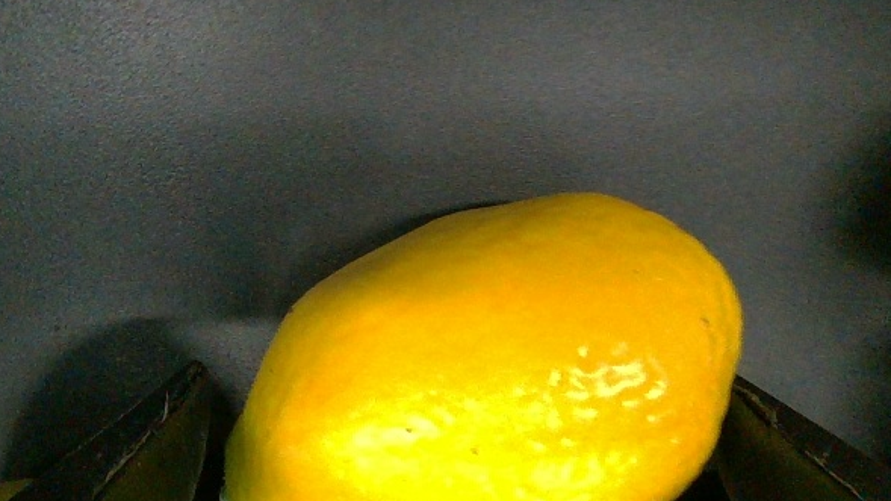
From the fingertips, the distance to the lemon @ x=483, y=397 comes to 0.028 meters.
